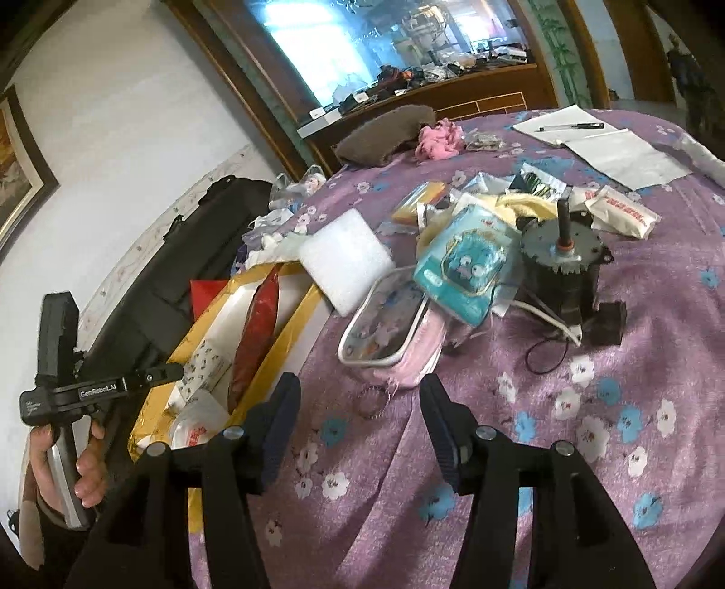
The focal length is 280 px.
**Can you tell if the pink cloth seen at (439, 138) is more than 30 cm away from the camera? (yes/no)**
yes

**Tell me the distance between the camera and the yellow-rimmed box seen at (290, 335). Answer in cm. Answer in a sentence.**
The yellow-rimmed box seen at (290, 335) sits 22.7 cm from the camera.

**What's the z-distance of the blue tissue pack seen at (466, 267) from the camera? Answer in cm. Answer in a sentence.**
The blue tissue pack seen at (466, 267) is at a depth of 16.7 cm.

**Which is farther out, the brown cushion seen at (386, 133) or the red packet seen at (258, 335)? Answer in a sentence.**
Of the brown cushion seen at (386, 133) and the red packet seen at (258, 335), the camera is farther from the brown cushion.

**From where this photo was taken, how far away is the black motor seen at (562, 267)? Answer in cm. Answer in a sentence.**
The camera's distance to the black motor seen at (562, 267) comes out to 12.3 cm.

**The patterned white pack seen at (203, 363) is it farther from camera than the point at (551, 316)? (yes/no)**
yes

